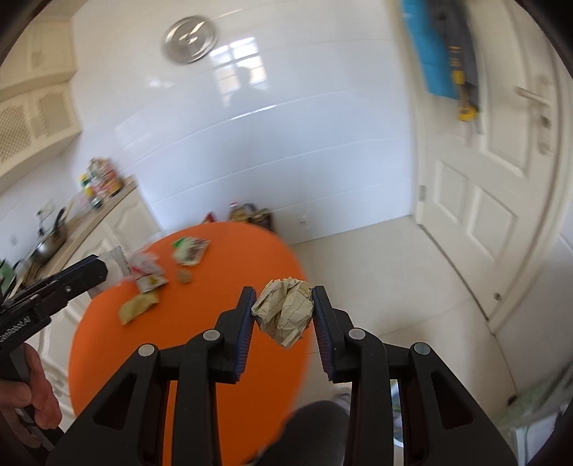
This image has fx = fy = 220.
- Give me the depth of the crumpled paper ball at (283, 311). Answer in a sentence.
- The z-distance from the camera to the crumpled paper ball at (283, 311) is 106 mm.
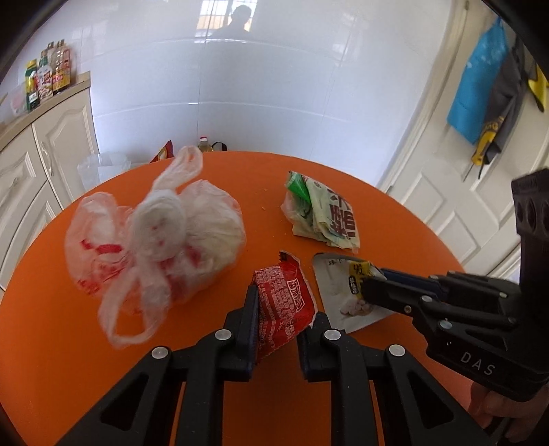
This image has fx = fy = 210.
- Give me the depth of the point at (414, 124). Answer in a sentence.
- The z-distance from the camera to the point at (414, 124) is 808 mm.
